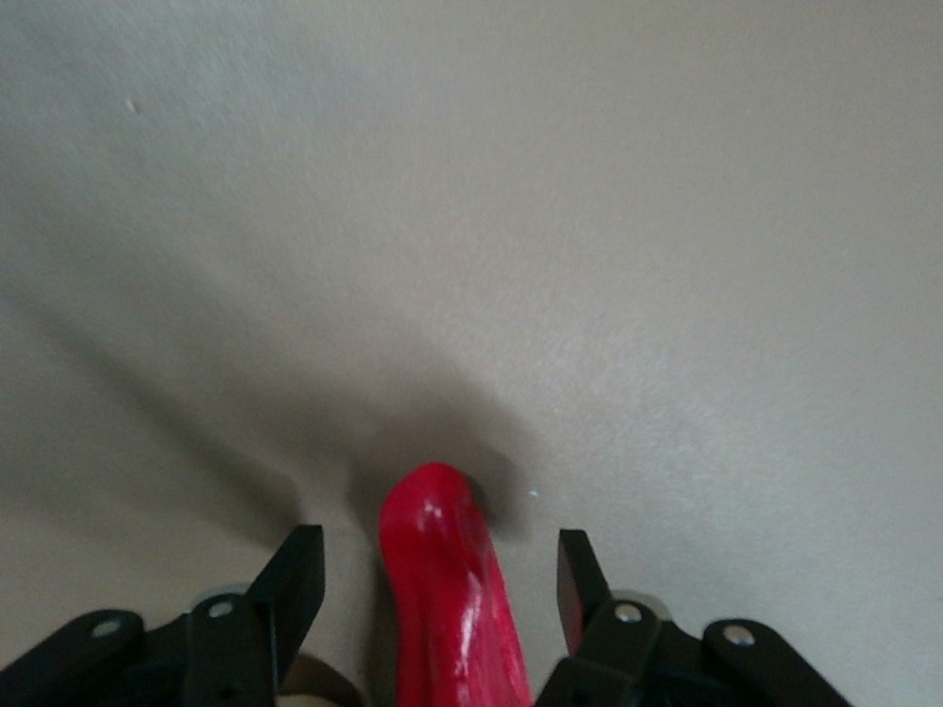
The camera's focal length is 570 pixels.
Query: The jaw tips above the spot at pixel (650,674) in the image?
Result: yes
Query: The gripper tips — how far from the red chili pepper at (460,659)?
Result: about 2.9 cm
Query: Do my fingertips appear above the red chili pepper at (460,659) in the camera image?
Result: yes
